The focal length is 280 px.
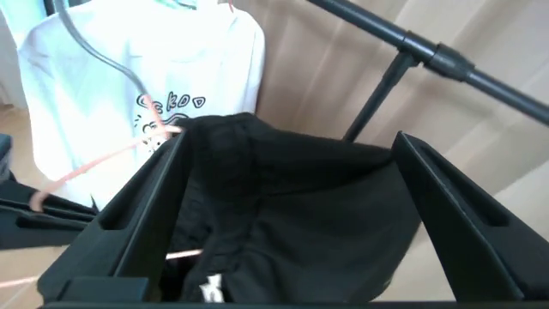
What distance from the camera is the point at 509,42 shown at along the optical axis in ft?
1.50

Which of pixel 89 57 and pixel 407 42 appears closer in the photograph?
pixel 407 42

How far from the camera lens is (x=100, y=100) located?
0.53 m

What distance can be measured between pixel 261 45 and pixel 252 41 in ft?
0.08

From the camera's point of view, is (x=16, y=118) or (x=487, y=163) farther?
(x=16, y=118)

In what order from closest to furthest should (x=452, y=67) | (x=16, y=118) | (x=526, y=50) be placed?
1. (x=452, y=67)
2. (x=526, y=50)
3. (x=16, y=118)

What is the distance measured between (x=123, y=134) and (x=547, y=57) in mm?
806

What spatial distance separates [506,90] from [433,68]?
0.09 meters

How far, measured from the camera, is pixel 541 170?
1.763ft

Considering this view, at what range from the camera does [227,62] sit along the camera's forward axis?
624 millimetres

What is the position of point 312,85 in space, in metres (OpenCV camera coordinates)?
(0.107, -0.185, 0.741)

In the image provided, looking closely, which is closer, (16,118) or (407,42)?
(407,42)

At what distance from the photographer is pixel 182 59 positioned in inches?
21.97

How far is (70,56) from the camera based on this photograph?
0.46 metres

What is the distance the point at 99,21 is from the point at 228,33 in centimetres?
23.6

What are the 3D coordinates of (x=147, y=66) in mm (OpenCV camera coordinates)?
(-242, -171, 534)

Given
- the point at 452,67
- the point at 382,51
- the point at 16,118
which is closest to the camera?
the point at 452,67

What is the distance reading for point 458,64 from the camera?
0.34 meters

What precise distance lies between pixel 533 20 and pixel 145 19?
2.070 feet

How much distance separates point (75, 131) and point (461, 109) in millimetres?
775

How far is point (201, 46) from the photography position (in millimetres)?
564

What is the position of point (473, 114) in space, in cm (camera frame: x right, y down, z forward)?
(40.4, -8.0, 54.8)

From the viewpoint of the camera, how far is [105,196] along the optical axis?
2.336 feet
